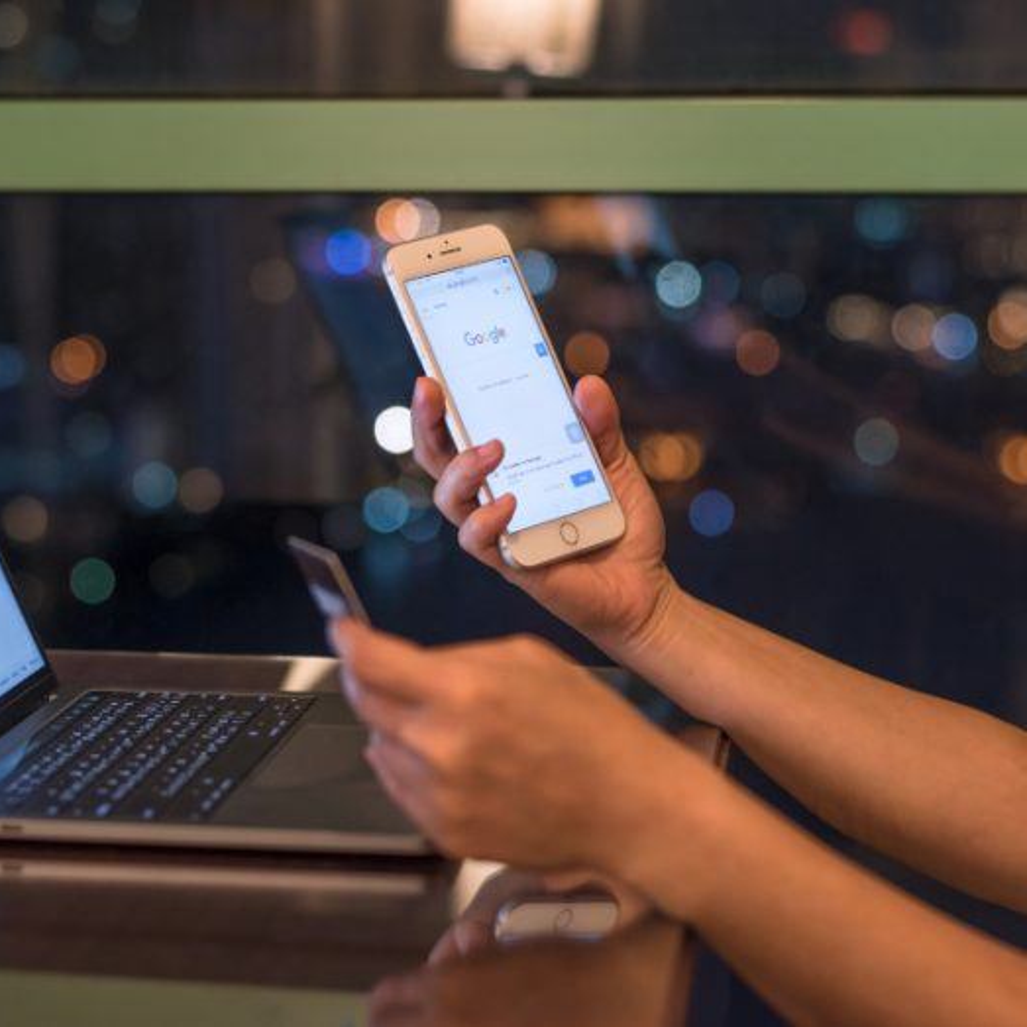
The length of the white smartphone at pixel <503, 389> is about 15.6 cm.
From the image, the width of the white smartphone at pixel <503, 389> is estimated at 5.4 cm.
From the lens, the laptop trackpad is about 111.2 cm away.
